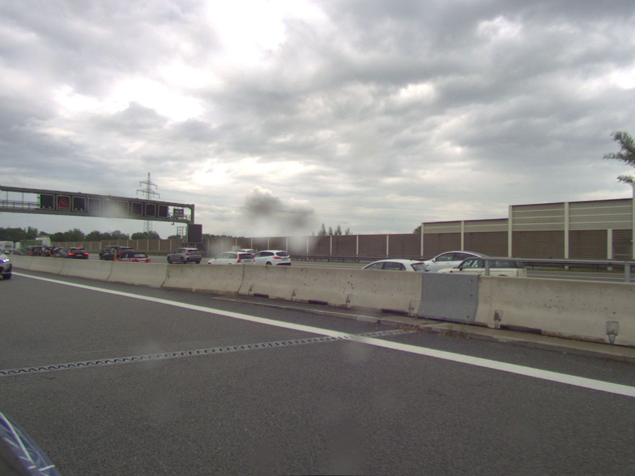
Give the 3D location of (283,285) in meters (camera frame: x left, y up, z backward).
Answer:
(0.82, -1.14, -9.76)

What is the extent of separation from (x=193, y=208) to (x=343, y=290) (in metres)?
60.4

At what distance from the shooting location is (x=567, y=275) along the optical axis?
5789 mm

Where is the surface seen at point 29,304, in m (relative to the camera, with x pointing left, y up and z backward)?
(6.86, -1.54, -9.62)

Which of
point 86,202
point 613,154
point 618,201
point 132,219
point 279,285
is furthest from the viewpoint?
point 132,219

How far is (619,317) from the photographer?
5.25m

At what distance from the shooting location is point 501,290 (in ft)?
20.7

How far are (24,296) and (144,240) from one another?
7271 cm

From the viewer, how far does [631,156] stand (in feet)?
124

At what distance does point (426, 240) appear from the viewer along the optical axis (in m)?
36.6

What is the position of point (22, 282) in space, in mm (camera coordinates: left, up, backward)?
(11674, -1698, -16038)

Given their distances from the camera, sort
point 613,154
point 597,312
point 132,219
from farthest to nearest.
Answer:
point 132,219
point 613,154
point 597,312

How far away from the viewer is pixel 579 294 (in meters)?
5.59

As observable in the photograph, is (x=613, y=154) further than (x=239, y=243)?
No

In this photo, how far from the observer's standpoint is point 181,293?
38.4 feet

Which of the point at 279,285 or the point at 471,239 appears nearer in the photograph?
the point at 279,285

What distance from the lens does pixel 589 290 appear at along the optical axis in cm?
547

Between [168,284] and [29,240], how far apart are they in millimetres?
67956

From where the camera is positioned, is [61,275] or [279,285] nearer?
[279,285]

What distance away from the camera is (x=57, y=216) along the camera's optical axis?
168 feet

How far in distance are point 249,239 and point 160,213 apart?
15.0 meters

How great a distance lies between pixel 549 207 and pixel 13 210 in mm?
56582

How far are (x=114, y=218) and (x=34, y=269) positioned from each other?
35.4 meters
